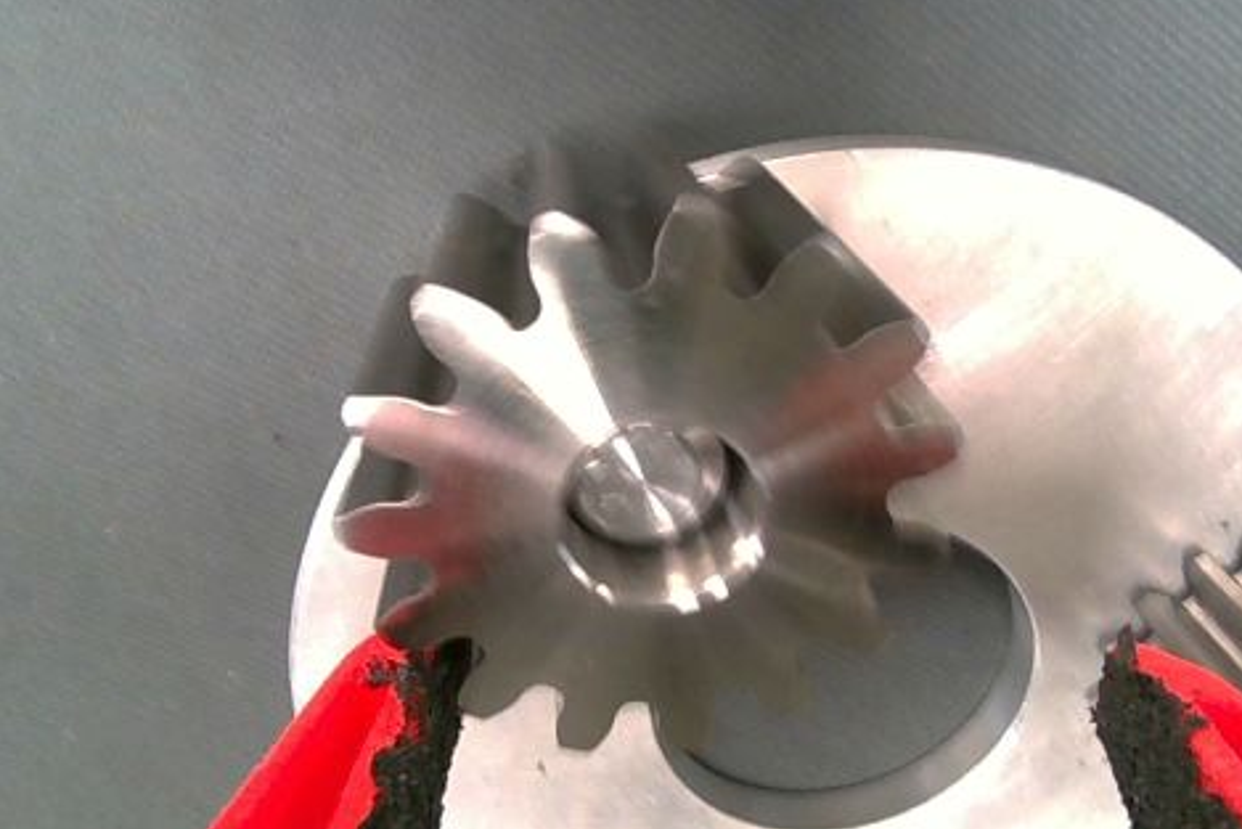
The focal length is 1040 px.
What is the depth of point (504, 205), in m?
0.11
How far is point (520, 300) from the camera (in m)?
0.09
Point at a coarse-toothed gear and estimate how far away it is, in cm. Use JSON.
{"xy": [658, 470], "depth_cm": 9.2}
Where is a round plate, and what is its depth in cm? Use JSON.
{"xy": [1140, 406], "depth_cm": 11.8}
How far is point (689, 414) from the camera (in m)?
0.08
